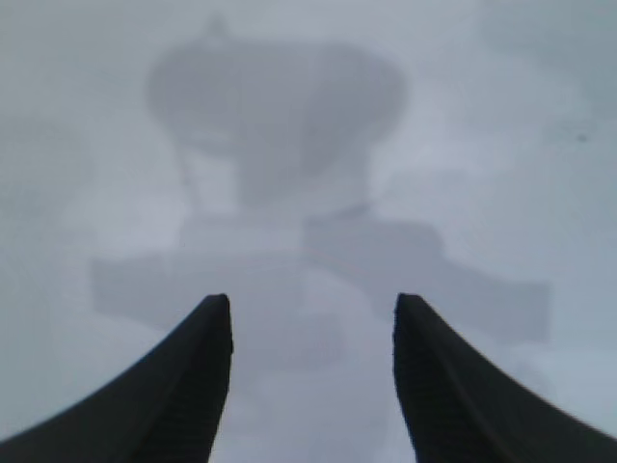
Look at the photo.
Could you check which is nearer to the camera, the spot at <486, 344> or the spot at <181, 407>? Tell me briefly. The spot at <181, 407> is closest.
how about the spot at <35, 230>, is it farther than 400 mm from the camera no
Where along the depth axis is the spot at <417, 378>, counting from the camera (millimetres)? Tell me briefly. It's roughly 103 mm from the lens.
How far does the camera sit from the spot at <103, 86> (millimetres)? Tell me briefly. About 183 mm.
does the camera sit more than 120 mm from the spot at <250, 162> yes
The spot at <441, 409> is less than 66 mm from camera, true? no
